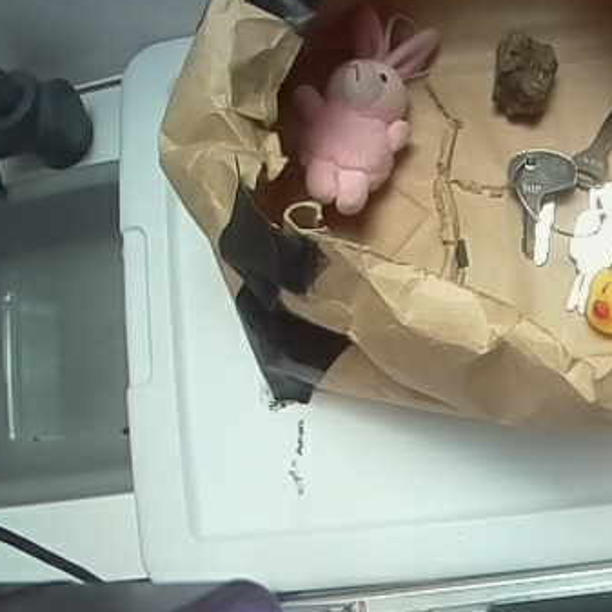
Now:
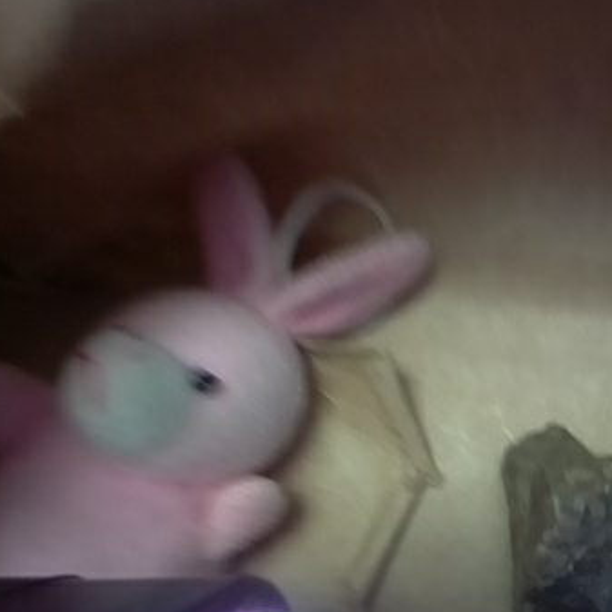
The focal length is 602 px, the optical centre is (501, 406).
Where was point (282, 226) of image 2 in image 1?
[386, 30]
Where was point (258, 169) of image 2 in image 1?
[374, 10]
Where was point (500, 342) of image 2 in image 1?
[472, 68]
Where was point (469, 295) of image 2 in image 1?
[455, 52]
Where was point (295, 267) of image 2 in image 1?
[390, 49]
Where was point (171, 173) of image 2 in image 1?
[344, 16]
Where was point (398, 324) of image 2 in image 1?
[430, 70]
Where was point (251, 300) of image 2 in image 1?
[380, 60]
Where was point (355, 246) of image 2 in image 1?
[409, 38]
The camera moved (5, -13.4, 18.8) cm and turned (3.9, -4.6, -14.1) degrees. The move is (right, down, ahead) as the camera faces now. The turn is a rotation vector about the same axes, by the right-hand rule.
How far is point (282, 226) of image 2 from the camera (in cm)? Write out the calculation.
Same point in image 1: (386, 30)
Lens distortion: too large to triangulate
Estimated depth: about 10.8 cm
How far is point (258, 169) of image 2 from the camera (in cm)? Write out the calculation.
Same point in image 1: (374, 10)
Lens distortion: too large to triangulate
Estimated depth: about 10.2 cm
